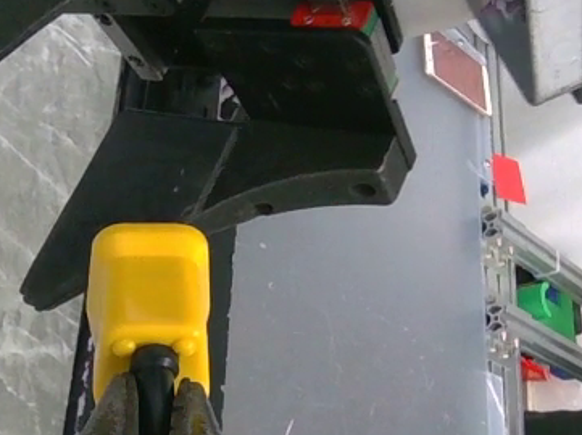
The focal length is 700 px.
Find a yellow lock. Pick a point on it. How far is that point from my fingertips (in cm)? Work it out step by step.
Where the fingertips would meet: pixel (166, 394), depth ≈ 14.9 cm
Yellow lock: pixel (152, 258), depth ≈ 15.8 cm
Forward = object depth − fingertip depth = 15.8 − 14.9 = 0.9 cm
Right of the fingertips ≈ -0.4 cm
Down from the fingertips ≈ -3.0 cm
Total distance = √(forward² + right² + down²) = √(0.9² + (-0.4)² + (-3.0)²) = 3.2 cm
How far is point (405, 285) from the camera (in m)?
0.705
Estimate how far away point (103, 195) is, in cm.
22.7
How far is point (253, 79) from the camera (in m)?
0.194
